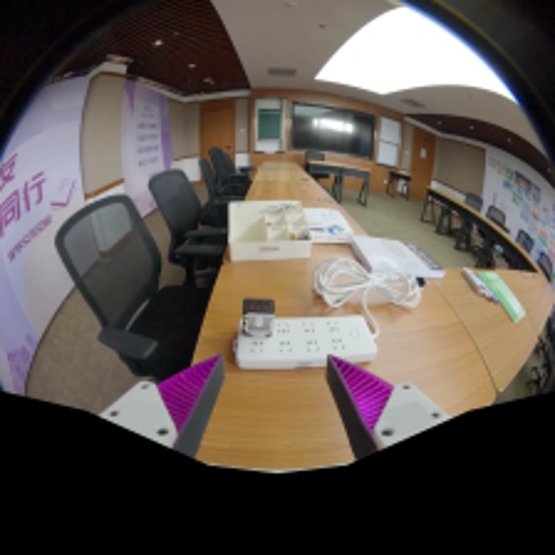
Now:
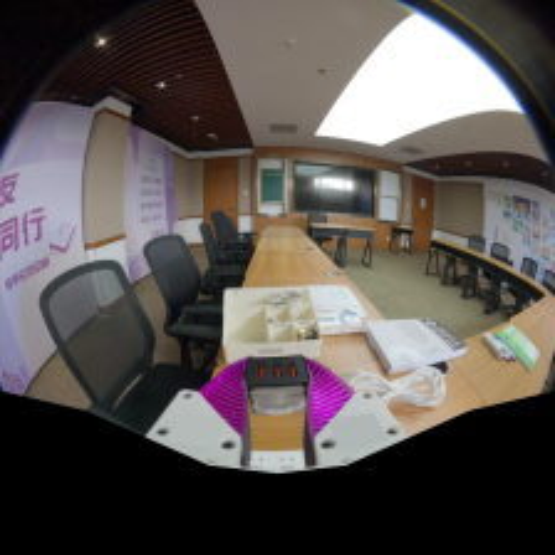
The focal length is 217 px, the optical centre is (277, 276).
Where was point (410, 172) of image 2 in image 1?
[411, 122]
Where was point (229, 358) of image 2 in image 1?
[234, 255]
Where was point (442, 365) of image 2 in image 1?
[419, 280]
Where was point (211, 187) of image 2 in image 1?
[208, 127]
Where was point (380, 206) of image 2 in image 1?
[379, 150]
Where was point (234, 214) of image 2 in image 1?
[231, 151]
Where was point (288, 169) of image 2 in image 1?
[286, 109]
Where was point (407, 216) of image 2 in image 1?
[406, 163]
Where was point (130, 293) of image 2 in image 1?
[139, 224]
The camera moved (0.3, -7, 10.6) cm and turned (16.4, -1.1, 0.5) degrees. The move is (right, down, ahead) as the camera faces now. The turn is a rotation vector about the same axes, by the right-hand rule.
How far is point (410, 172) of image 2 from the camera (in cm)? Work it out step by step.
Match in image 1: (411, 122)
Lens distortion: too large to triangulate
Depth by eye: about 505.8 cm
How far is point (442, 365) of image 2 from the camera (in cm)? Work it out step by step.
Match in image 1: (419, 280)
Lens distortion: too large to triangulate
Depth by eye: about 38.1 cm
